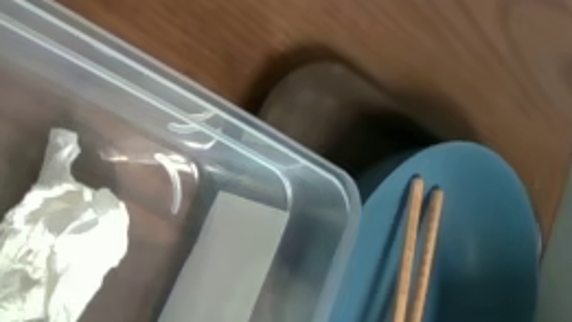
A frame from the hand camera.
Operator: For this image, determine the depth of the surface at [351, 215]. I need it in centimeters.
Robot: 28.6 cm
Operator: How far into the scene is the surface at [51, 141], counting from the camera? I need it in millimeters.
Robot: 291 mm
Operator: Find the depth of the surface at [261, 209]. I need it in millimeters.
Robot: 321 mm
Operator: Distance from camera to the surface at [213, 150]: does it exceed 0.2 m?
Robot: yes
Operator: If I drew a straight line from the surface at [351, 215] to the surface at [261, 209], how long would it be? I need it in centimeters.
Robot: 5.0 cm
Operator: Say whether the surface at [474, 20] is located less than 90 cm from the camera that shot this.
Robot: yes
